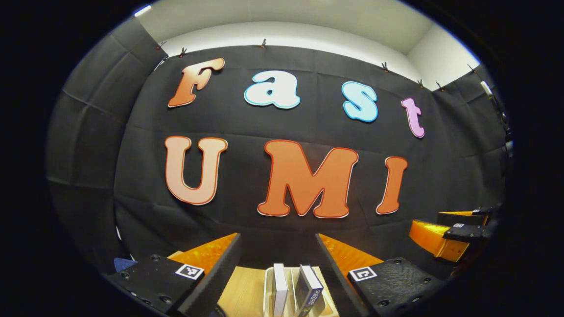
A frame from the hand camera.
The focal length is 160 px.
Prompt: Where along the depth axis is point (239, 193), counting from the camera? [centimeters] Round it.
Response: 57

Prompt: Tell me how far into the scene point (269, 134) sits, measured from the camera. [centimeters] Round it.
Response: 58

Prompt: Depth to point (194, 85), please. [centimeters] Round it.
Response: 56

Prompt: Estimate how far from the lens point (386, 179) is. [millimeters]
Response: 555

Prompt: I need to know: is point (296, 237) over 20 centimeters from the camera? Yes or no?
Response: Yes

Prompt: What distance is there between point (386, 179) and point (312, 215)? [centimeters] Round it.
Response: 36

